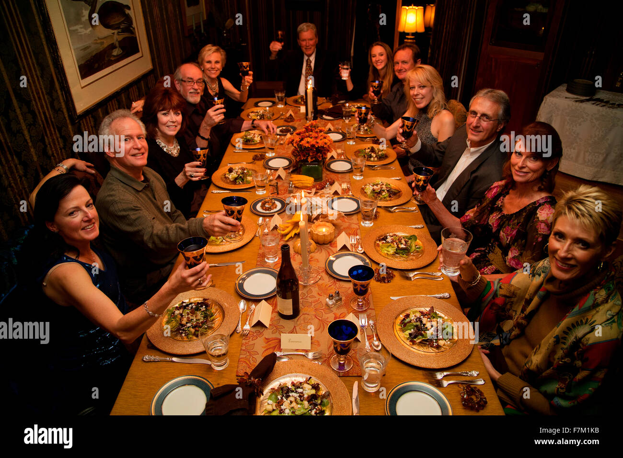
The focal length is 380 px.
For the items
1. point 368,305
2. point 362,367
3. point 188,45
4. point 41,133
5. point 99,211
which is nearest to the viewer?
point 362,367

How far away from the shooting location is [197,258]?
139 centimetres

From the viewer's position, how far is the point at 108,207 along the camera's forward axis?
1972 mm

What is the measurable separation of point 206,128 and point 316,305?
2.18 meters

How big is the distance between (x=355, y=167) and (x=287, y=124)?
127 centimetres

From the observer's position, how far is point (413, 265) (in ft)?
5.98

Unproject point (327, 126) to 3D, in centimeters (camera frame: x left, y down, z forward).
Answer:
(-15, -100, 365)

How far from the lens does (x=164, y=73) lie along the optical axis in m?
5.05

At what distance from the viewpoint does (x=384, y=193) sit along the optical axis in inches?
96.0

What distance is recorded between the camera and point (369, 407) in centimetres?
121

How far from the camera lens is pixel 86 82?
305 cm

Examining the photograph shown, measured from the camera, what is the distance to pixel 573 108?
174 inches

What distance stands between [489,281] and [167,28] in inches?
207

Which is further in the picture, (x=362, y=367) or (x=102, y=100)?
(x=102, y=100)

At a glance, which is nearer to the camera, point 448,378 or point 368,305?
point 448,378

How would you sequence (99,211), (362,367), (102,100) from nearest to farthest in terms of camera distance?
(362,367) → (99,211) → (102,100)

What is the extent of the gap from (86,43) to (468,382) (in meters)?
3.59

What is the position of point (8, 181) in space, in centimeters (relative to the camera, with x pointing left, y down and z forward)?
(174, -27, 216)

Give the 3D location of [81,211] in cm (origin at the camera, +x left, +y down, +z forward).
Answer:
(97, -8, 158)

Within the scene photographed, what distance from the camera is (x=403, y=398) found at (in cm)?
124

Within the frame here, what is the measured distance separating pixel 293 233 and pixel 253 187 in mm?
725

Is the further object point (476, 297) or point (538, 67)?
point (538, 67)

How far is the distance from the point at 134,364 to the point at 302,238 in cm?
79
